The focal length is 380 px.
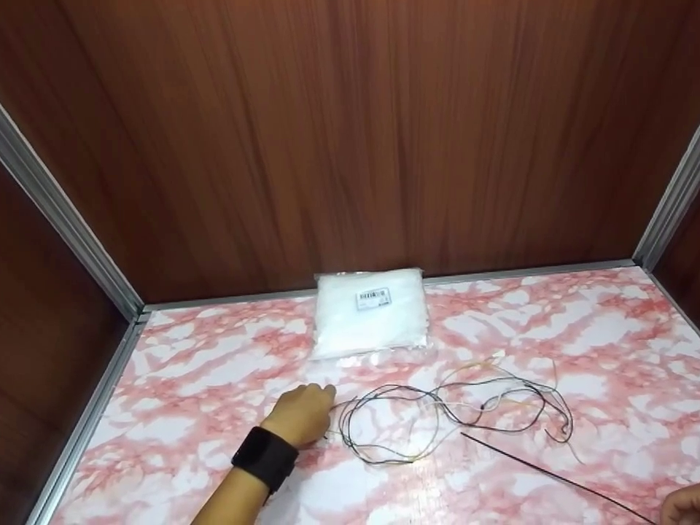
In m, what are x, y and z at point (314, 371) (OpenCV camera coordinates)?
(-0.066, 0.203, 0.722)

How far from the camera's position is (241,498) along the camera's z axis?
463 millimetres

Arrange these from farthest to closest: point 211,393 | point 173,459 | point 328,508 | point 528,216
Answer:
point 528,216, point 211,393, point 173,459, point 328,508

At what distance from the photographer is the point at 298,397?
22.71 inches

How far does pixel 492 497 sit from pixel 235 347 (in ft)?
1.74

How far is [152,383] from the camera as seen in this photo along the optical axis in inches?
29.36

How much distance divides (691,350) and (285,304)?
794 mm

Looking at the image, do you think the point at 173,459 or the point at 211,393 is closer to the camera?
the point at 173,459

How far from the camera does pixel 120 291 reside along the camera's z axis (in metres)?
0.88

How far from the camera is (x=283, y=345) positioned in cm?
77.7

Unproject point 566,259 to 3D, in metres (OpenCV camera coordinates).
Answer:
(0.520, -0.007, 0.884)

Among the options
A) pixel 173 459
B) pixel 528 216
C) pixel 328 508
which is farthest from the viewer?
pixel 528 216

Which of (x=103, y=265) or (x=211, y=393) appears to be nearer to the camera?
(x=211, y=393)

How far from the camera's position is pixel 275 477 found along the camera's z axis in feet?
1.60

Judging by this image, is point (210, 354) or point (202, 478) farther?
point (210, 354)

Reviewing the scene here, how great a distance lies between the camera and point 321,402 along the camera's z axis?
0.58 meters

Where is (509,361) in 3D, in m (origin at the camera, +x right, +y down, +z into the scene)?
(0.294, 0.182, 0.684)

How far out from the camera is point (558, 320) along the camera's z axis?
739 millimetres

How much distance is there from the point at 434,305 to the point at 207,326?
483mm

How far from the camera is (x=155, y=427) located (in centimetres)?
68.0

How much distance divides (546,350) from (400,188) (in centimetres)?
41.4

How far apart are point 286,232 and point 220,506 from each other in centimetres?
50.0

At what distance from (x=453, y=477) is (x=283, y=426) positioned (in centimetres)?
26.3
